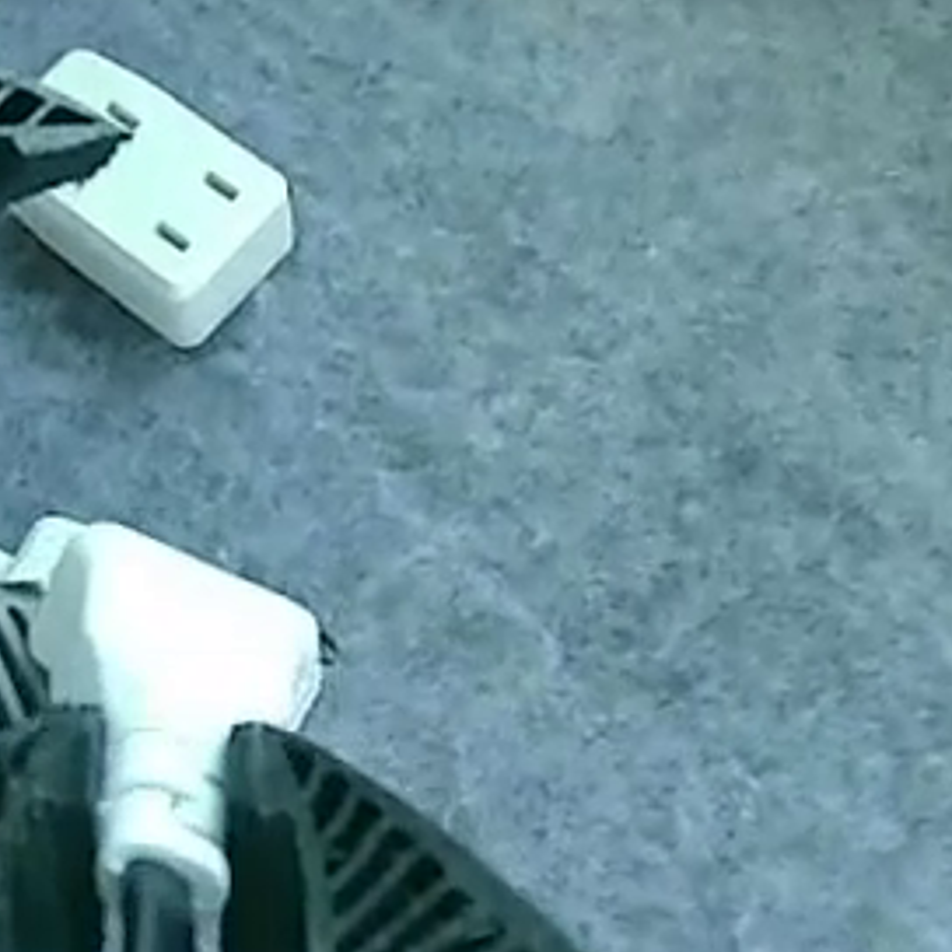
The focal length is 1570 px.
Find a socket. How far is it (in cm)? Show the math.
Location: (152, 229)
Edges: (83, 277), (200, 116)
Size in pixels = sqrt((200 - 83)^2 + (277 - 116)^2) = 199 px
Real size: about 3.2 cm
Distance = focal length * real size / size in pixels = 1570 * 3.2 / 199 = 25.2 cm
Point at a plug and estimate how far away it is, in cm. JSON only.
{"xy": [166, 638], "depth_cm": 13.1}
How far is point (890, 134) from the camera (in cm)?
26.7
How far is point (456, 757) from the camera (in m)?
0.236
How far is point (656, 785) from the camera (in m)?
0.234
